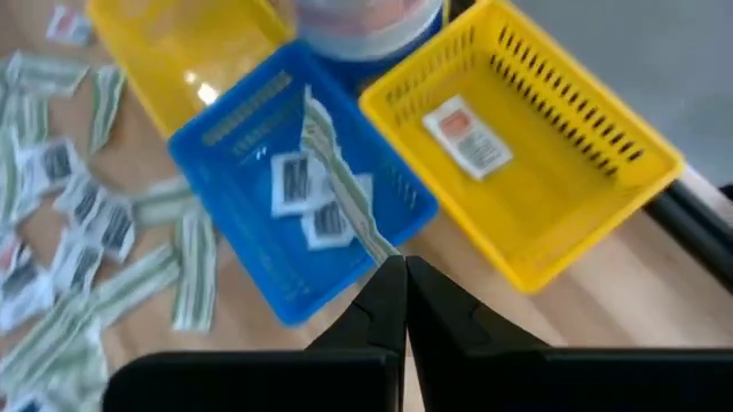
Should the packet at pixel (477,149) go down or up in the frame in order to reach the green-and-white strip at pixel (108,76)?
up
For grasp planning: is the width of the packet at pixel (477,149) more than 15 millimeters?
Yep.
To place the green-and-white strip at pixel (108,76) at the packet at pixel (477,149), which direction across the image would it travel, left or right?
right
The packet at pixel (477,149) is where the blue bin at pixel (245,131) has to end up. Which way does it move, left or right?
right
